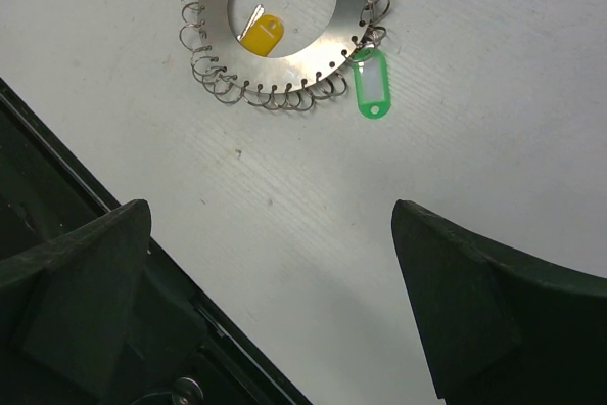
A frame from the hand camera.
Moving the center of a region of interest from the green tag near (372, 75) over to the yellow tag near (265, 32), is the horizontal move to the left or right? Left
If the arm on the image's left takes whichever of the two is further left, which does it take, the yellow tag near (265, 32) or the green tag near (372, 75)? The yellow tag
